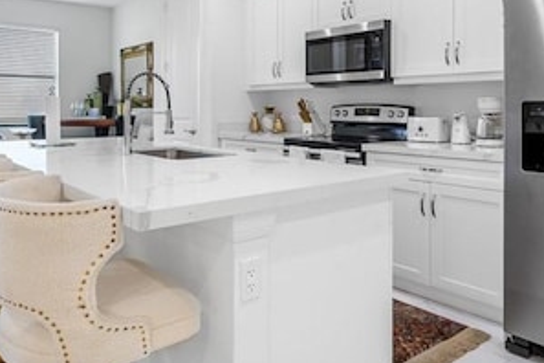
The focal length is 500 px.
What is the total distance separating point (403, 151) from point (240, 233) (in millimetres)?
1975

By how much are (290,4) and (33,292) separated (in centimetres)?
358

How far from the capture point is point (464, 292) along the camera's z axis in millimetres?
2968

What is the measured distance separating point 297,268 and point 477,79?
211 cm

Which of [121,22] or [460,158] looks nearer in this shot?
[460,158]

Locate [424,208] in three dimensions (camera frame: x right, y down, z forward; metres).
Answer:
(0.90, 0.14, 3.08)

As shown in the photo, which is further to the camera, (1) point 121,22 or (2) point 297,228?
(1) point 121,22

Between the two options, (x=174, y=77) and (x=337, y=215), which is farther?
(x=174, y=77)

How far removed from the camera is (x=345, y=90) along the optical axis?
426 cm

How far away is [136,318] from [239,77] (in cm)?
367

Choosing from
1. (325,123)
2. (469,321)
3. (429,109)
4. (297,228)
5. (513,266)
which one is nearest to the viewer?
(297,228)

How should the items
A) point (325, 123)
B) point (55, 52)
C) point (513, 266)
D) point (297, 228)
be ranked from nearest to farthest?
1. point (297, 228)
2. point (513, 266)
3. point (325, 123)
4. point (55, 52)

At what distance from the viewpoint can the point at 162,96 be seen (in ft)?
19.5

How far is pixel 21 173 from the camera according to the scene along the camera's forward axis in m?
1.86

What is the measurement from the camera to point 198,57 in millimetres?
4699

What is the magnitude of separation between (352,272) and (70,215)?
3.30ft

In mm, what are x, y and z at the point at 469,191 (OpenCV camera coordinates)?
(1076, 34, 2839)

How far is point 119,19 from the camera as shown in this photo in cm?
784

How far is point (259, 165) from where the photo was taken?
6.79ft

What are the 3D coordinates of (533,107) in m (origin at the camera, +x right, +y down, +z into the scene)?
(1.17, -0.35, 2.28)

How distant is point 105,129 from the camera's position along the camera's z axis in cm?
729

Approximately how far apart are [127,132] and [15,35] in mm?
5772

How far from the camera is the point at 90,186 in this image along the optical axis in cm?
154
